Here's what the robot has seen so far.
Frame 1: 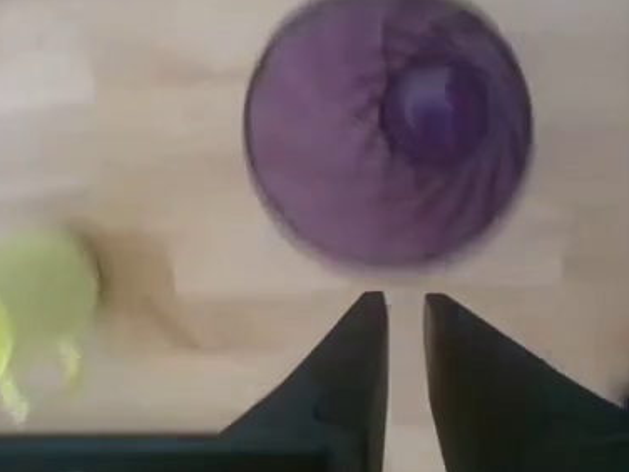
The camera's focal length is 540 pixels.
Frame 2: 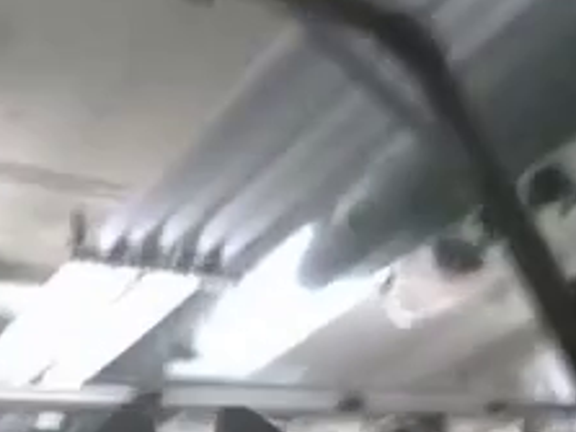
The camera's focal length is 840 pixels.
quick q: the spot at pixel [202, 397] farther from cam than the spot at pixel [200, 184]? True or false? true
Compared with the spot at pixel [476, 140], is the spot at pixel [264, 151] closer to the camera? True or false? false
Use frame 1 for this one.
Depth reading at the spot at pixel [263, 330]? 37.3 cm
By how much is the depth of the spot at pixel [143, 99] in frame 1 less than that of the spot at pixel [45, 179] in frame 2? 260.7 cm
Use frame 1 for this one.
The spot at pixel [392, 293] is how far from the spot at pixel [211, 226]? 12.6 cm
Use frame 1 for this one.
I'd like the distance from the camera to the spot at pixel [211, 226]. 36.3 cm
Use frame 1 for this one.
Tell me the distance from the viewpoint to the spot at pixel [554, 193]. 28.8 cm
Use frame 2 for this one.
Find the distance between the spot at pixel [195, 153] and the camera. 260.8 cm
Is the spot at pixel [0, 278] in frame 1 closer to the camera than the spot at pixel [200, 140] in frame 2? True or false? true
